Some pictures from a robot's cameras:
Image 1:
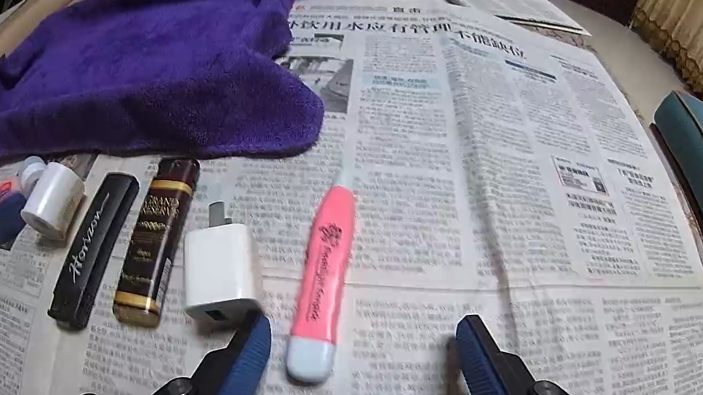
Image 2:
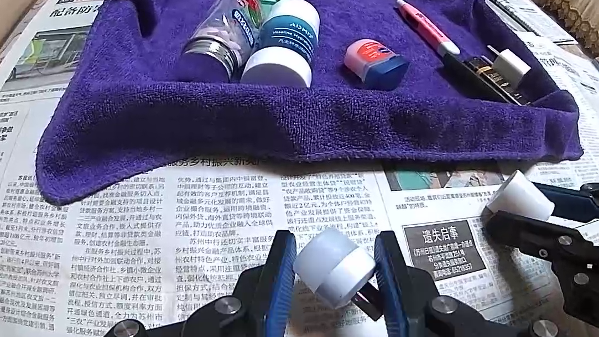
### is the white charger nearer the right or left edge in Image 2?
right

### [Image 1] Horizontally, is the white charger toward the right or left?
left

